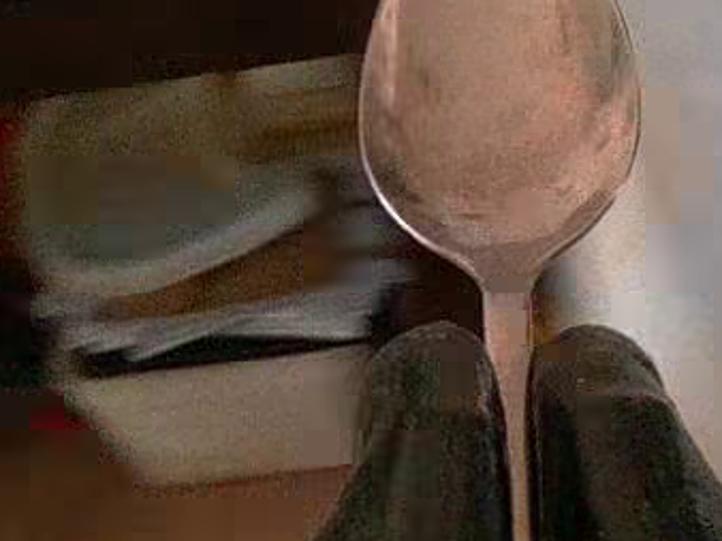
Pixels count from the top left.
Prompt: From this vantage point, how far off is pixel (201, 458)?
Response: 94.4 centimetres.

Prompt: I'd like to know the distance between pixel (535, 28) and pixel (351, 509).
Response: 8.7 centimetres.

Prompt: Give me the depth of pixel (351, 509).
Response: 6.8 centimetres.

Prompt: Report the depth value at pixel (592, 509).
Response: 6.5 centimetres.

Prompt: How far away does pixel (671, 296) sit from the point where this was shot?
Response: 13.9 centimetres.

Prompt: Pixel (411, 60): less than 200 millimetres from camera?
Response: Yep.

